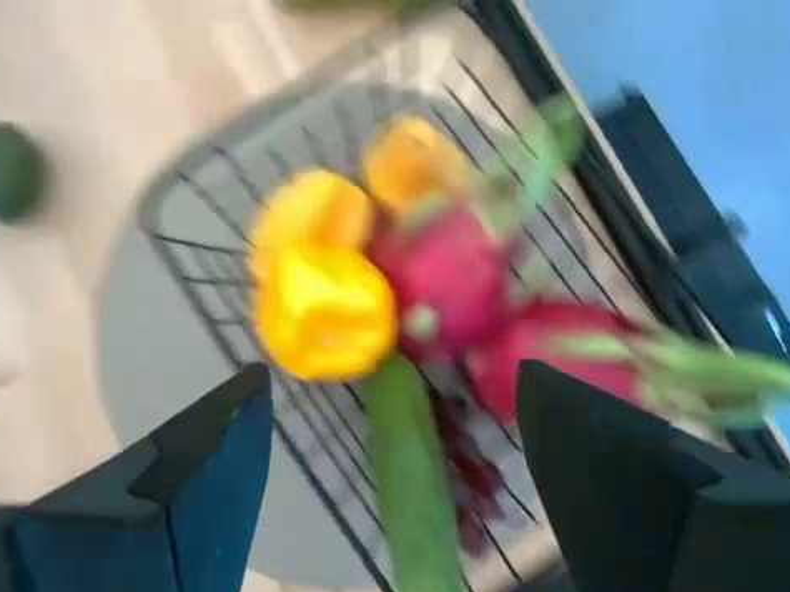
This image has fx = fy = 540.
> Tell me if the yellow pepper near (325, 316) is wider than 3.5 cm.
Yes.
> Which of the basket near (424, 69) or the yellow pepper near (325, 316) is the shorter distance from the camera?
The yellow pepper.
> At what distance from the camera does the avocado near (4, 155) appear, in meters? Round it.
~0.39 m.
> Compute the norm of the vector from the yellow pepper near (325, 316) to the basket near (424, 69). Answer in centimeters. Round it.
~24 cm.
